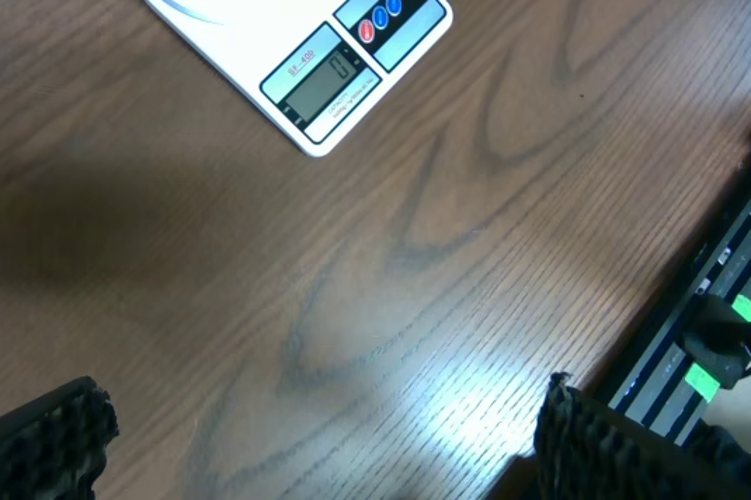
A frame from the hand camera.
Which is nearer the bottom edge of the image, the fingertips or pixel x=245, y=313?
The fingertips are nearer the bottom of the image than pixel x=245, y=313.
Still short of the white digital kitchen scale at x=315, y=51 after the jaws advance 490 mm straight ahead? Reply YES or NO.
NO
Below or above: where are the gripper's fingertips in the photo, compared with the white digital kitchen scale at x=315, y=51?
In the photo, the gripper's fingertips are below the white digital kitchen scale at x=315, y=51.
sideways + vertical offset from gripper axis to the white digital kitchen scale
Move the gripper 10 mm to the left and 56 mm up.
